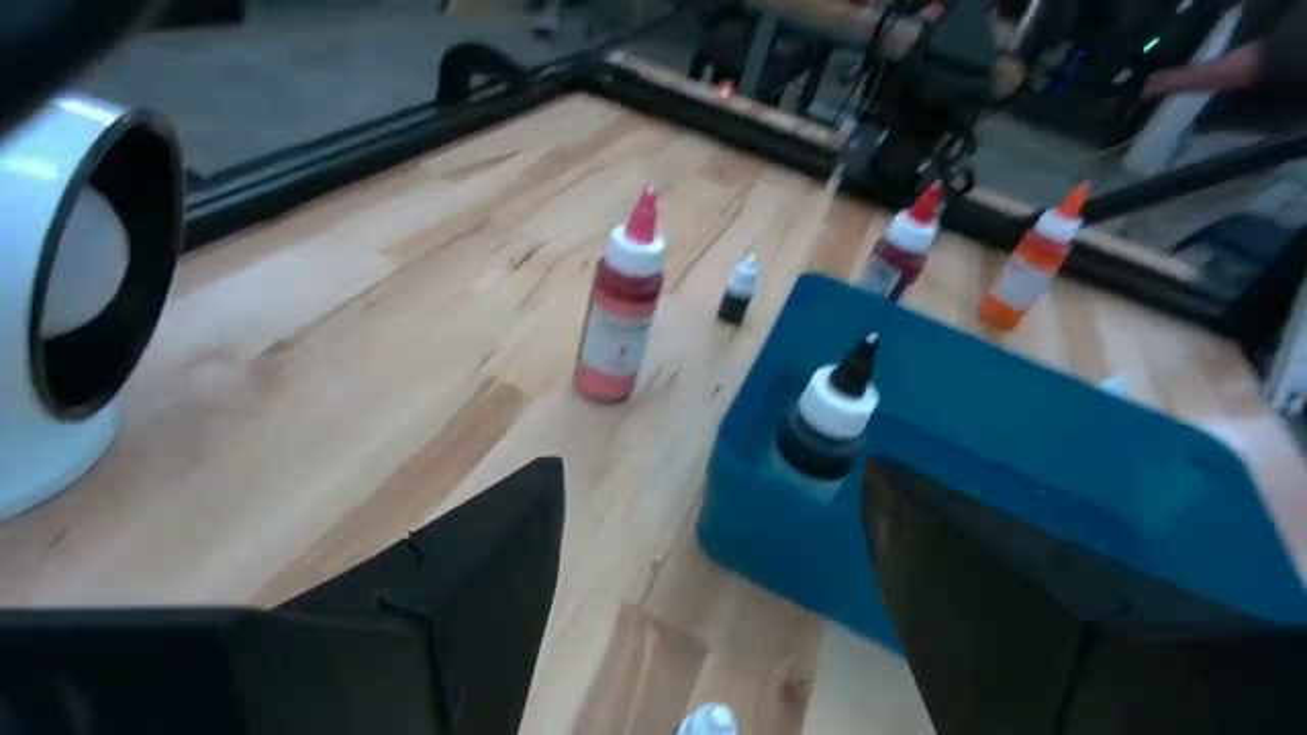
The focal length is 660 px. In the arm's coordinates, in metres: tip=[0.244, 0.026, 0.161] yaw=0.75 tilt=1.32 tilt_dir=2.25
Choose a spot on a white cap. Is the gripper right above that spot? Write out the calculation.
White cap: pixel (838, 415)
Where the gripper would land: below the picture
Gap right in the picture ~ 0.078 m
Gap up in the picture ~ 0.119 m
Picture right, in the arm's axes = (cos(yaw), sin(yaw)) = (cos(0.75), sin(0.75)) = (0.732, 0.682)
Picture up, in the arm's axes = (-sin(yaw), cos(yaw)) = (-0.682, 0.732)
Move = gap right * picture right + gap up * picture up = 0.078 * (0.732, 0.682) + 0.119 * (-0.682, 0.732) = (-0.024, 0.140) m
New position = tip + move = (0.244, 0.026) + (-0.024, 0.140) = (0.220, 0.166) m
Distance to move = sqrt((-0.024)**2 + 0.140**2) = 0.142 m
Lined up (within 0.02 m)? 0.142 >= 0.02, so no
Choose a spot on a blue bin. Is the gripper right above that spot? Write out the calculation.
Blue bin: pixel (1058, 452)
Where the gripper would land: below the picture
Gap right in the picture ~ 0.270 m
Gap up in the picture ~ 0.215 m
Picture right, in the arm's axes = (cos(yaw), sin(yaw)) = (cos(0.75), sin(0.75)) = (0.732, 0.682)
Picture up, in the arm's axes = (-sin(yaw), cos(yaw)) = (-0.682, 0.732)
Move = gap right * picture right + gap up * picture up = 0.270 * (0.732, 0.682) + 0.215 * (-0.682, 0.732) = (0.051, 0.342) m
New position = tip + move = (0.244, 0.026) + (0.051, 0.342) = (0.295, 0.368) m
Distance to move = sqrt(0.051**2 + 0.342**2) = 0.346 m
Lined up (within 0.02 m)? 0.346 >= 0.02, so no
